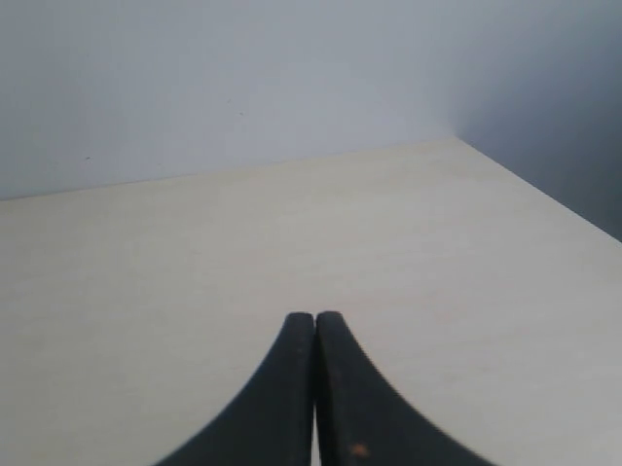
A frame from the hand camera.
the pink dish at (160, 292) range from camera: No pink dish in this image
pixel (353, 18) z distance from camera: 59 cm
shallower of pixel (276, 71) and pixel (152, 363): Pixel (152, 363)
